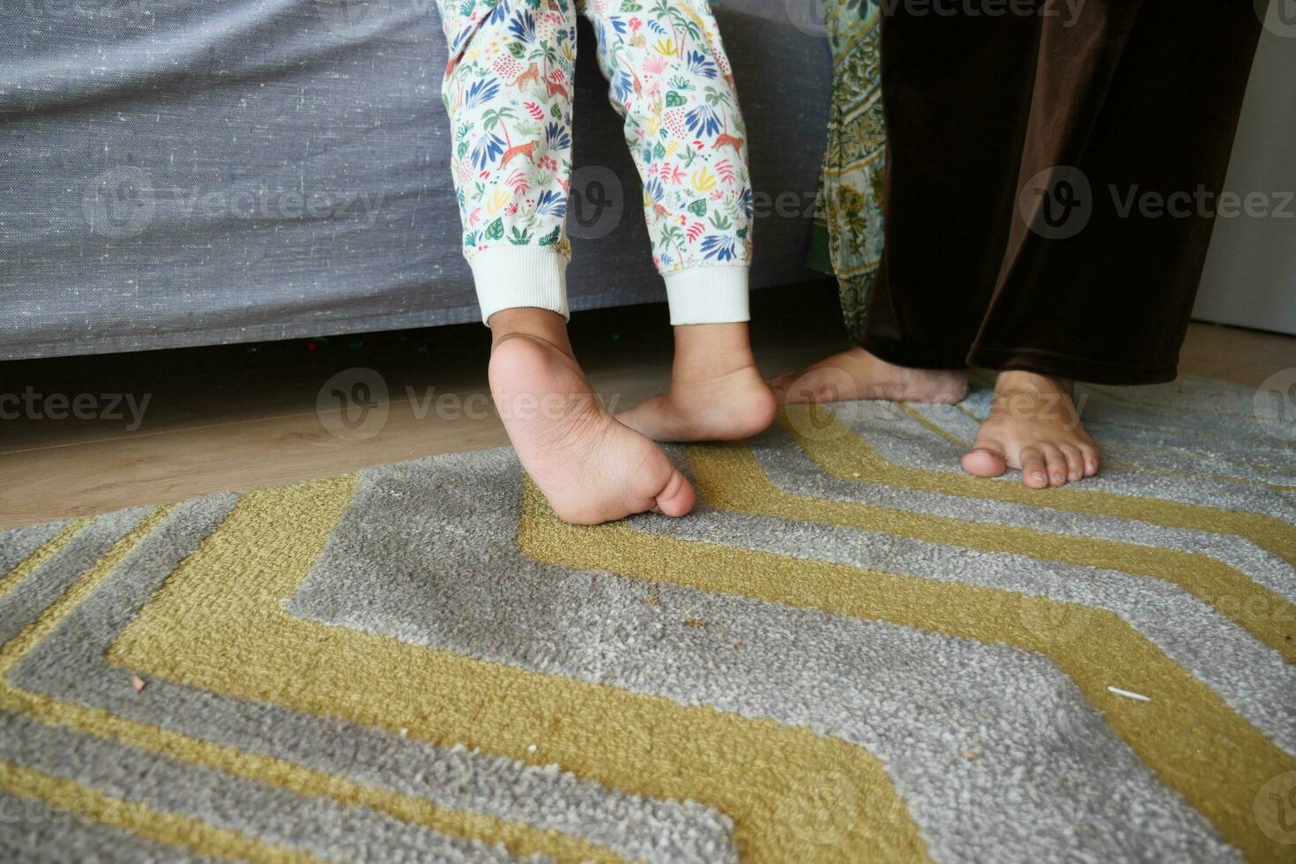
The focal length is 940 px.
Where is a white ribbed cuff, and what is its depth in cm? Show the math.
Position in the image: (520, 279)
Endpoints: (473, 276), (565, 283)
Span in pixels = √((565 − 473)² + (283 − 276)²) = 92 px
Real span ≈ 6.5 cm
Depth = focal length × real span ÷ span in pixels = 940 × 6.5 ÷ 92 = 66.4 cm
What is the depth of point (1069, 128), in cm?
77.8
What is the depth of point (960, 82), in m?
0.905
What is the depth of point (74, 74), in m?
0.702
